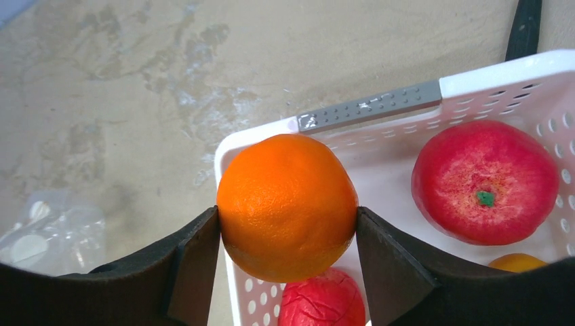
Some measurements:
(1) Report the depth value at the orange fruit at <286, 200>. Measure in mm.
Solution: 126 mm.
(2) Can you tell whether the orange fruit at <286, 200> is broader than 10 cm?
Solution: No.
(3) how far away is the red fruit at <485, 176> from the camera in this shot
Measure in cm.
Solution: 15.0 cm.
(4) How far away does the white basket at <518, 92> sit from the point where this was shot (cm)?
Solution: 15.2 cm.
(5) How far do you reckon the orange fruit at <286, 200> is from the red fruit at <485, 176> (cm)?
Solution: 10.5 cm.
